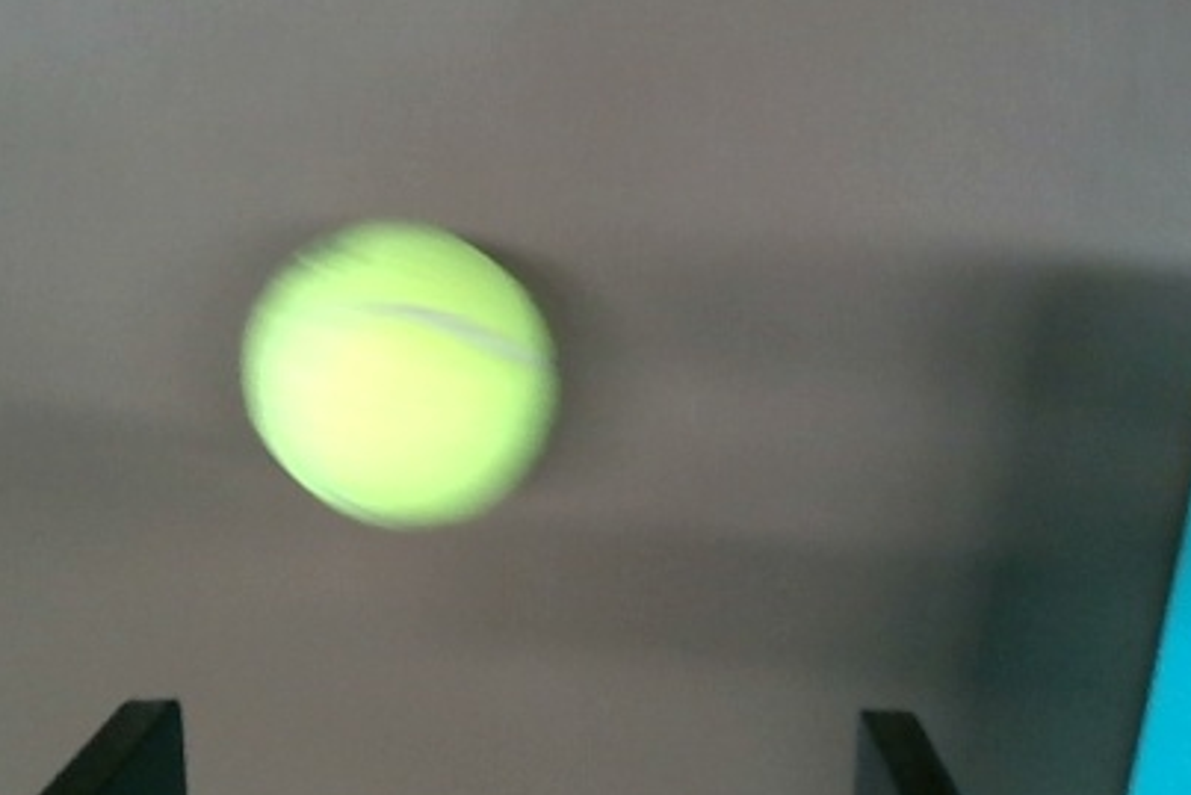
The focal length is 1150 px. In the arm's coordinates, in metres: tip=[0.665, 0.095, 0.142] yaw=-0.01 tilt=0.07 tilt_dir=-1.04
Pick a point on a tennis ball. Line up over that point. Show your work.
Tennis ball: pixel (397, 356)
Going straight down, the gripper lands at: (539, 454)
Gap right in the image ≈ -0.030 m
Gap up in the image ≈ 0.036 m
Image right, in the arm's axes = (cos(yaw), sin(yaw)) = (cos(-0.01), sin(-0.01)) = (1.000, -0.010)
Image up, in the arm's axes = (-sin(yaw), cos(yaw)) = (0.010, 1.000)
Move = gap right × image right + gap up × image up = -0.030 × (1.000, -0.010) + 0.036 × (0.010, 1.000) = (-0.030, 0.036) m
Goal = tip + move = (0.665, 0.095) + (-0.030, 0.036) = (0.635, 0.131) m
Distance to move = √((-0.030)² + 0.036²) = 0.047 m
Lined up already (within 0.02 m)? 0.047 ≥ 0.02, so no
